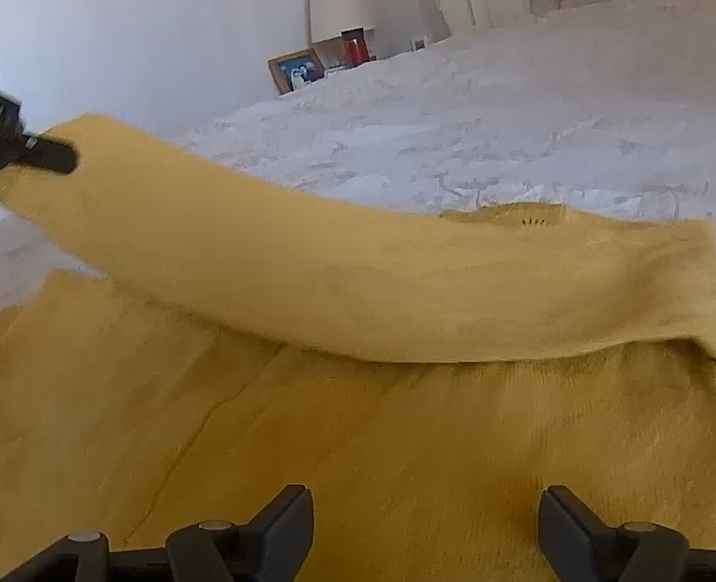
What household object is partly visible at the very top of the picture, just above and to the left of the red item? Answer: Lamp
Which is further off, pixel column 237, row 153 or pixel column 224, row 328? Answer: pixel column 237, row 153
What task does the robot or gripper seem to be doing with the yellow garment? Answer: Folding
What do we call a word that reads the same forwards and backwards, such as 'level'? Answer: A word that reads the same both ways is called a palindrome.
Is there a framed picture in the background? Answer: Yes, there is one.
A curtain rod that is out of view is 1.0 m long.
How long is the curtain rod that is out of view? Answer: 1.0 m
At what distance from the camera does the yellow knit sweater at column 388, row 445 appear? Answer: about 19.6 cm
